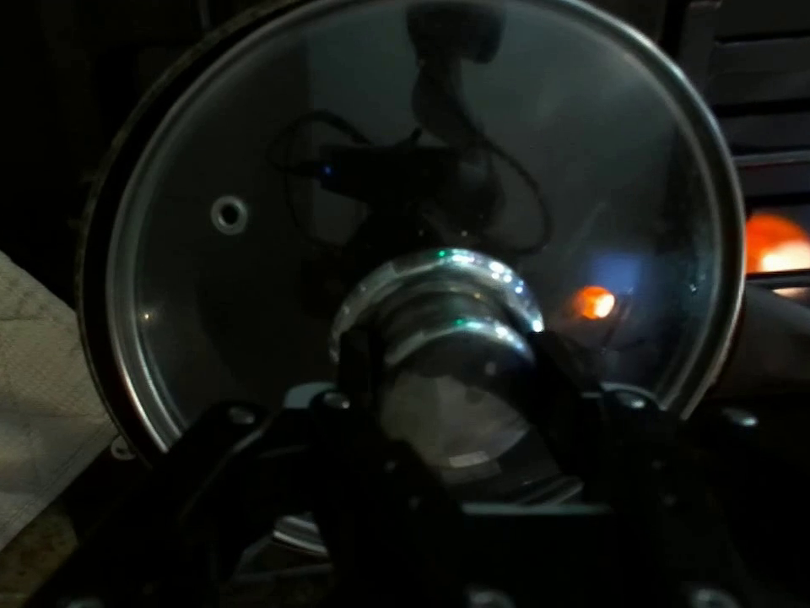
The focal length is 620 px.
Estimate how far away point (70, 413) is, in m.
0.30
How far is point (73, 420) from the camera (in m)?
0.30
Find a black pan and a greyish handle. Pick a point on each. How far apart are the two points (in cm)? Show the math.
Black pan: at (94, 263), depth: about 17.6 cm
Greyish handle: at (801, 333), depth: about 20.4 cm
Gap across the image: about 22.3 cm
Depth gap = 20.4 - 17.6 = 2.8 cm
Total distance = sqrt(gap across the image^2 + depth gap^2) = sqrt(22.3^2 + 2.8^2) = 22.5 cm
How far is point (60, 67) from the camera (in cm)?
22.5
